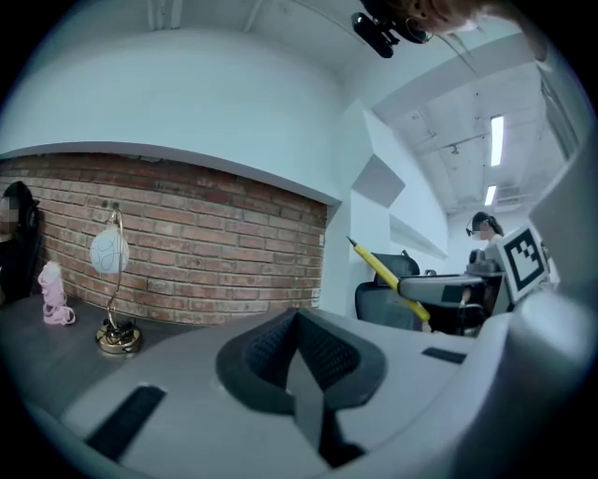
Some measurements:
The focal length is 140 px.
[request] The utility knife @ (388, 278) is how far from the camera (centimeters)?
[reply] 18.4 centimeters
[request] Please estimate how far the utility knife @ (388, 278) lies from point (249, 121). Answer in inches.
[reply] 29.6 inches
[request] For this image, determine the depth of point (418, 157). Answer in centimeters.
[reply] 152.8 centimeters
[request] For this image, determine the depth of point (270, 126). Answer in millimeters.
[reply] 553 millimeters
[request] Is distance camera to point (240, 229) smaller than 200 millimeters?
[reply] no
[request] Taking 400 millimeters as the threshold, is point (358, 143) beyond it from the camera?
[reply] yes
